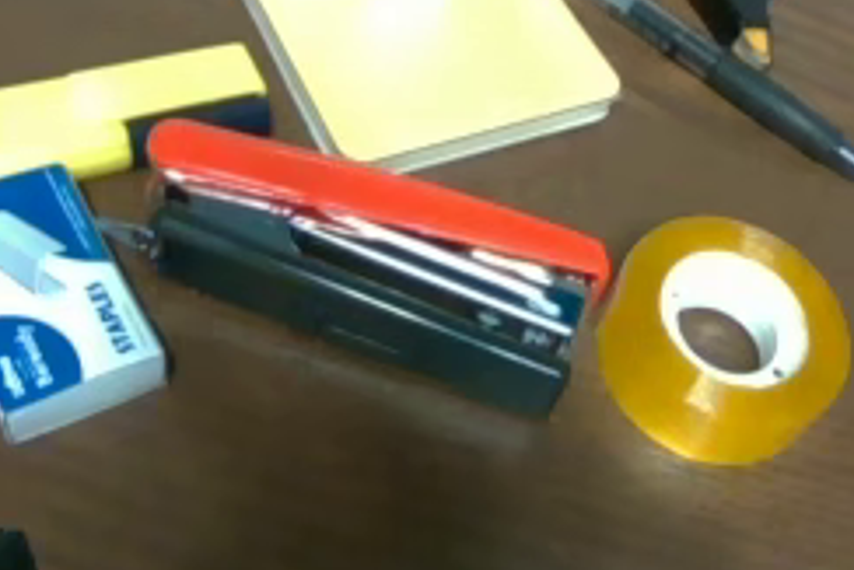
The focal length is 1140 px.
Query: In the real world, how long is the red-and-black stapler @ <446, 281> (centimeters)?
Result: 9.5 cm
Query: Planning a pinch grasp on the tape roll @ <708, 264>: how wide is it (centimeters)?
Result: 5.4 cm
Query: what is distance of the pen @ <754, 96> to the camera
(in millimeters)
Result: 323 mm
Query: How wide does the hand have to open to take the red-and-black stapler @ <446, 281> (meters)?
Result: 0.038 m
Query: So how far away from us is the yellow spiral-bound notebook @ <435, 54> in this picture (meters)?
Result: 0.294 m
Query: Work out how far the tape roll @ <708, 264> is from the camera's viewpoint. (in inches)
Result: 10.4 in
